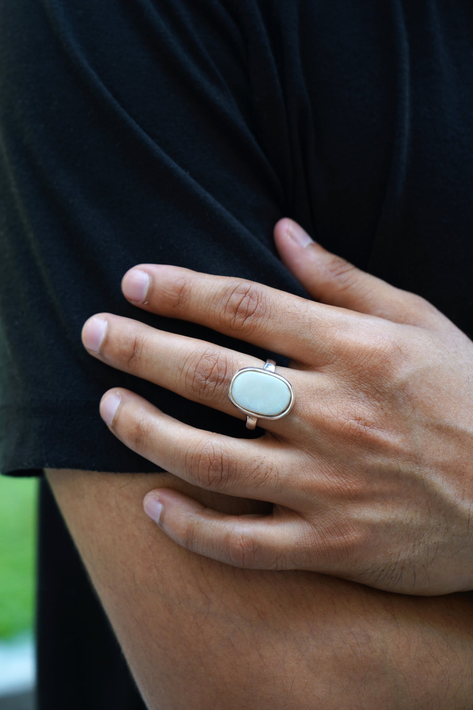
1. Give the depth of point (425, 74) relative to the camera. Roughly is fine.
28 centimeters from the camera.
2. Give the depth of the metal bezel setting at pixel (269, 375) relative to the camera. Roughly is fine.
24 centimeters from the camera.
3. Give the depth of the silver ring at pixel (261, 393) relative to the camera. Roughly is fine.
23 centimeters from the camera.
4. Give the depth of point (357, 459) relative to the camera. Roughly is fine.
24 centimeters from the camera.
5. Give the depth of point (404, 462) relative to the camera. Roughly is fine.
25 centimeters from the camera.
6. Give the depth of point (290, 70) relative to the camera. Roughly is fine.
27 centimeters from the camera.
